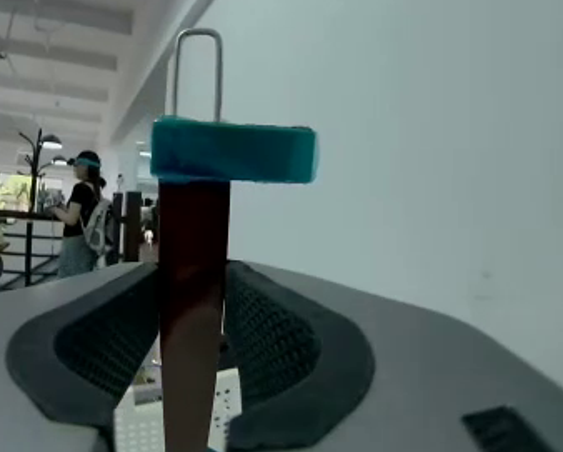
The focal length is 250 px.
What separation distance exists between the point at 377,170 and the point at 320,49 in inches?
11.52

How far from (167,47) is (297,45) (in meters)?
1.065

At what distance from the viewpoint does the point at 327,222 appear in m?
0.542

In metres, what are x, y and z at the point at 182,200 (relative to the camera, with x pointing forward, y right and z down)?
(0.096, -0.039, -0.009)

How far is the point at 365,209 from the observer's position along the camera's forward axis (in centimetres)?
48.0

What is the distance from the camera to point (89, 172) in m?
1.495

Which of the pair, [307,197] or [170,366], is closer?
[170,366]

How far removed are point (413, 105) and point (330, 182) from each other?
209 millimetres

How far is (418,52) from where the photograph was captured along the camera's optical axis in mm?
359

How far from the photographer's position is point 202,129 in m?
0.084

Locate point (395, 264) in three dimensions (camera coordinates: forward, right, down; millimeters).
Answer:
(451, 189, 68)

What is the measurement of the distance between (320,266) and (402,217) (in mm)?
194

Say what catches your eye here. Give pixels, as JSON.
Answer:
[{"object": "teal clip", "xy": [234, 150]}]

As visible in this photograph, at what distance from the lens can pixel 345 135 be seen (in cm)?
48.8

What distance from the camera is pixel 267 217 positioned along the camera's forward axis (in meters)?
0.669

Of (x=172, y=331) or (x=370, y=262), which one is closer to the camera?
(x=172, y=331)

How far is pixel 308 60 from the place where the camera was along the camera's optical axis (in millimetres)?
514

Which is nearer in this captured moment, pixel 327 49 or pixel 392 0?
pixel 392 0
